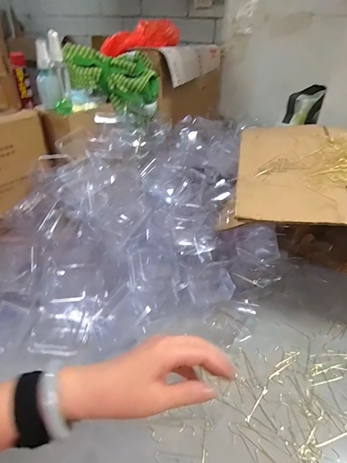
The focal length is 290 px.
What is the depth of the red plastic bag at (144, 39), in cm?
74.8
